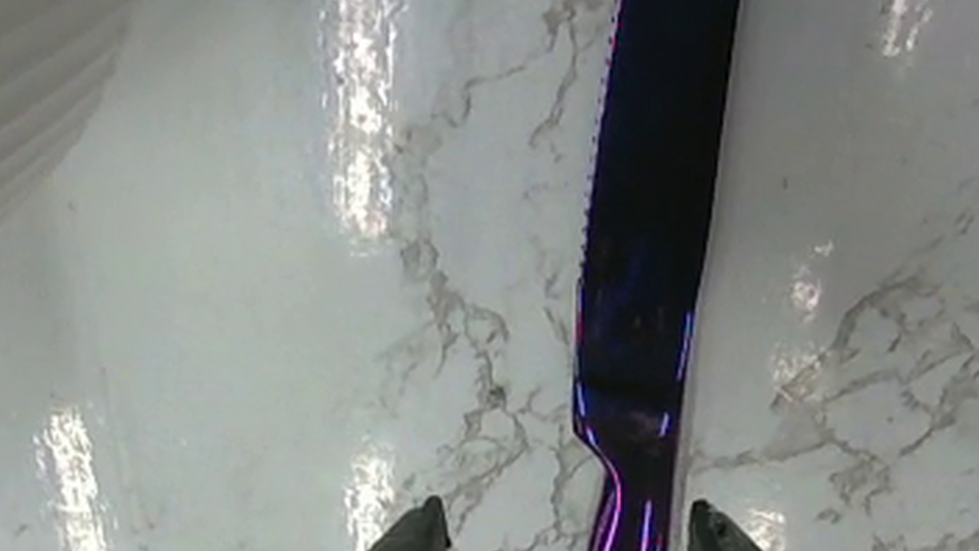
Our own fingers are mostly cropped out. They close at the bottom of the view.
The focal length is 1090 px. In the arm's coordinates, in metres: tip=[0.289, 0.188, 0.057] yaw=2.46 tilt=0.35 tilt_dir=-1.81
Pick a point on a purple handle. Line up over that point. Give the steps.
Purple handle: at (635, 446)
Going straight down, the gripper lands at: (607, 367)
Offset right in the image ≈ 0.005 m
Offset up in the image ≈ -0.016 m
Image right, in the arm's axes = (cos(yaw), sin(yaw)) = (cos(2.46), sin(2.46)) = (-0.777, 0.630)
Image up, in the arm's axes = (-sin(yaw), cos(yaw)) = (-0.630, -0.777)
Move = offset right * image right + offset up * image up = 0.005 * (-0.777, 0.630) + (-0.016) * (-0.630, -0.777) = (0.006, 0.016) m
New position = tip + move = (0.289, 0.188) + (0.006, 0.016) = (0.295, 0.204) m
Distance to move = sqrt(0.006^2 + 0.016^2) = 0.017 m
Lined up to begin with (within 0.02 m)? 0.017 < 0.02, so yes
